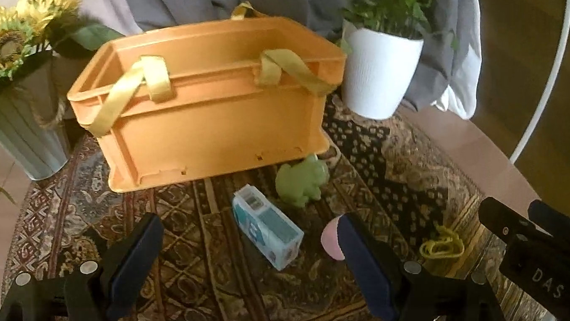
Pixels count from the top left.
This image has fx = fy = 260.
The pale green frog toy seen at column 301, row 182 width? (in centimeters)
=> 6.1
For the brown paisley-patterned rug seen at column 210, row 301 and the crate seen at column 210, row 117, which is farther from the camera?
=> crate
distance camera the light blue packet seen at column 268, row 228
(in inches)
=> 7.9
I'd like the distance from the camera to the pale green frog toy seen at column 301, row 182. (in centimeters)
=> 27.2
